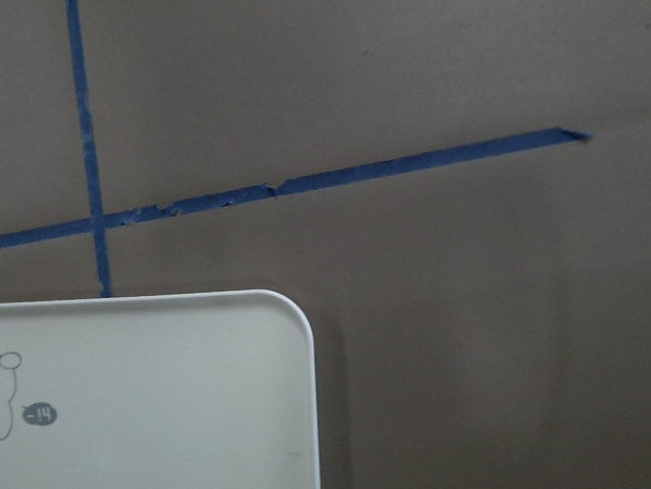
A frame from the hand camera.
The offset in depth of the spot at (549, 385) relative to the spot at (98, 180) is -6.9cm.
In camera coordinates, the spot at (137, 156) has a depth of 34.7cm.
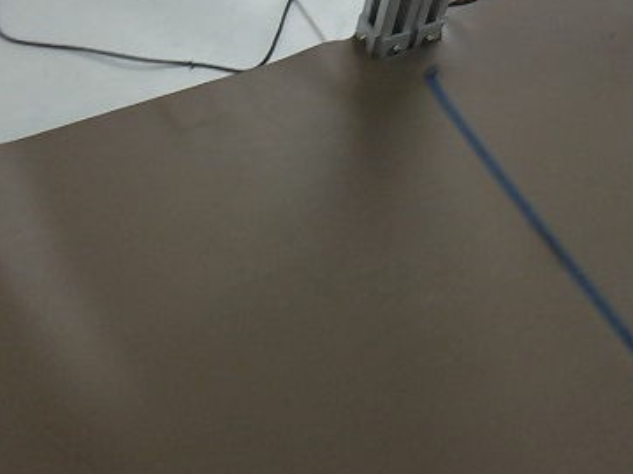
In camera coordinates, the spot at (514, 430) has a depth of 50.1cm.
